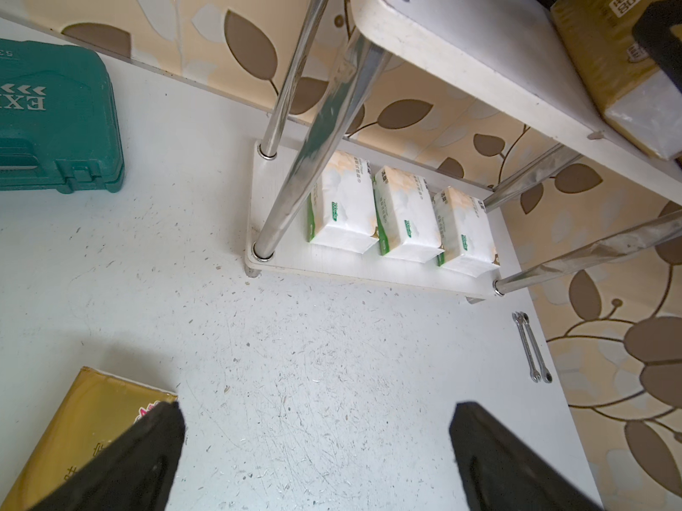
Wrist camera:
**Question:** Can you tell how far point (419, 124) is from the camera? No need to be exact.
**Answer:** 67 cm.

**Question:** Is it point (226, 17) or point (20, 382) that's closer to the camera?
**Answer:** Point (20, 382).

**Question:** What's the range from the camera to point (388, 24)? No need to be exact.
**Answer:** 13 cm.

**Question:** What's the distance to point (414, 451) from the camera position? No need to be exact.
**Answer:** 43 cm.

**Question:** Depth reading at point (119, 78)? No need to be exact.
**Answer:** 42 cm.

**Question:** How far does point (414, 451) sit from point (119, 78)? No need to be exact.
**Answer:** 70 cm.

**Question:** What distance separates point (564, 465) from the camera? No need to be exact.
**Answer:** 57 cm.

